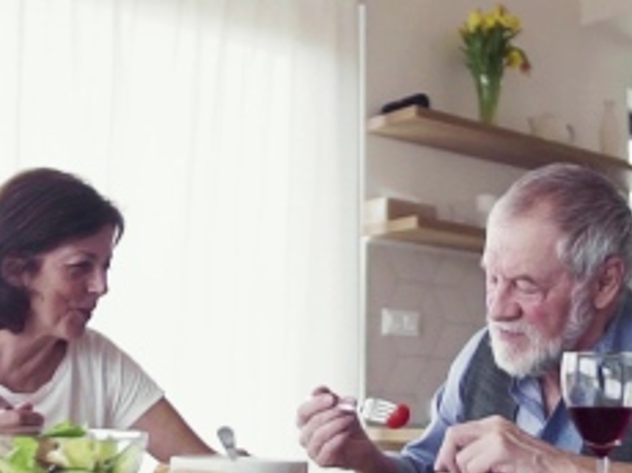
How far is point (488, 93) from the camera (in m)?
3.885
